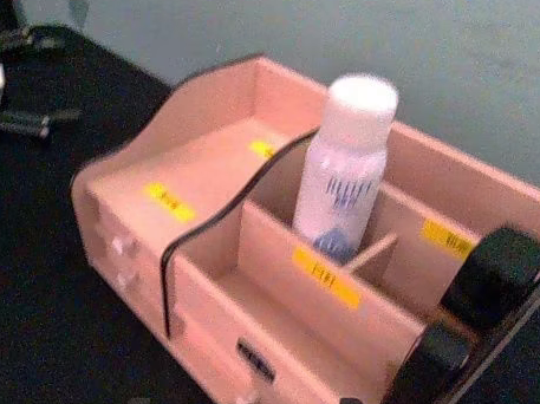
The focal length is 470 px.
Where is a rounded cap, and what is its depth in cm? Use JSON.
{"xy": [360, 106], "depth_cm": 22.2}
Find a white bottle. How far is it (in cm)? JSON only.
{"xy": [345, 162], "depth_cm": 24.0}
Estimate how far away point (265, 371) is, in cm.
25.9
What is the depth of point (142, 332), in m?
0.354
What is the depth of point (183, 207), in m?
0.331
